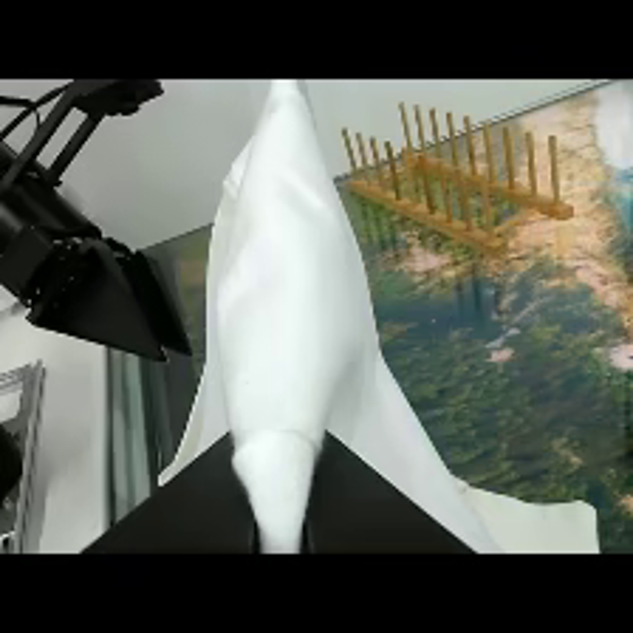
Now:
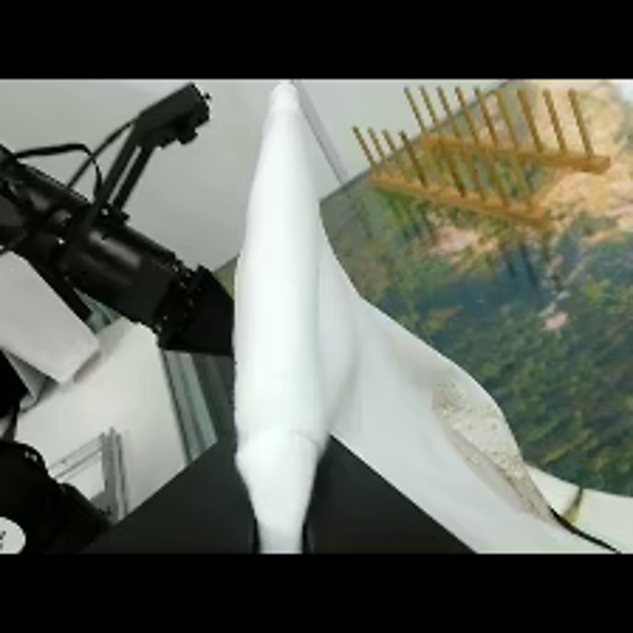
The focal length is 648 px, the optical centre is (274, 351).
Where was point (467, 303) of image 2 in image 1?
[420, 322]
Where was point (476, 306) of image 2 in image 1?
[428, 326]
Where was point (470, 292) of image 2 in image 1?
[425, 312]
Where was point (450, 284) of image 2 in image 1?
[408, 300]
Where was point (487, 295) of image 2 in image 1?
[441, 317]
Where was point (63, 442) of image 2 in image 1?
out of view
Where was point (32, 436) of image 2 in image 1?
out of view
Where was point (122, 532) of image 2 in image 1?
on the gripper
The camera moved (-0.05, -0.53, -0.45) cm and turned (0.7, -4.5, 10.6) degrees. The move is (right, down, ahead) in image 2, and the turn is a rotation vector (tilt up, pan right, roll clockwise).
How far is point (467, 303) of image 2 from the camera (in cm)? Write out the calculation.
Match in image 1: (420, 322)
Lens distortion: small
With the camera's turn undone = (420, 322) rotated by (-0.7, 4.5, -10.6) degrees = (467, 298)
Shift in y = 298 - 303 = -5 px, too small to triangulate
Depth ≈ 71.4 cm
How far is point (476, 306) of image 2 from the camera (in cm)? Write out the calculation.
Match in image 1: (428, 326)
Lens distortion: small
With the camera's turn undone = (428, 326) rotated by (-0.7, 4.5, -10.6) degrees = (476, 300)
Shift in y = 300 - 306 = -6 px, too small to triangulate
Depth ≈ 70.4 cm
